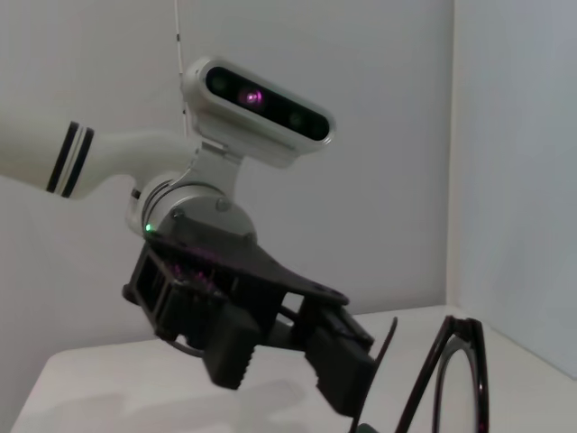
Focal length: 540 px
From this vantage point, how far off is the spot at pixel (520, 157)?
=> Depth: 651 millimeters.
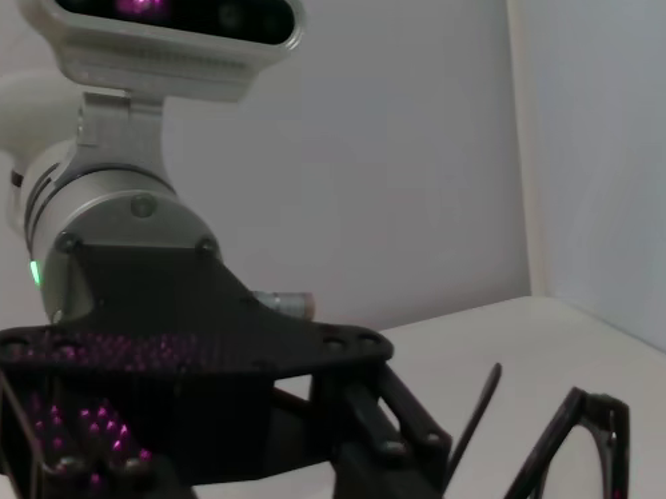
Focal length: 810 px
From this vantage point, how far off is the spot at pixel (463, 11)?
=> Depth: 733 millimeters.
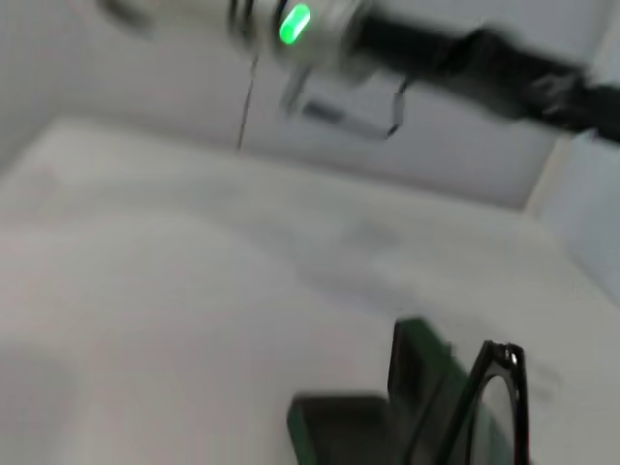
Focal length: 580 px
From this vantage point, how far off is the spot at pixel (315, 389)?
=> Depth: 361 millimeters.
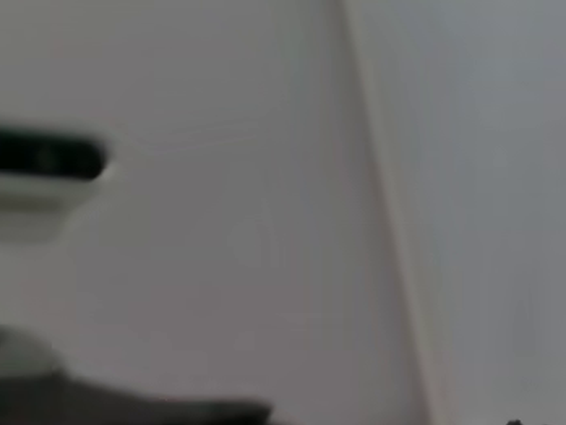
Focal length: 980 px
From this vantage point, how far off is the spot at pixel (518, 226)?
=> Depth: 683 millimeters.
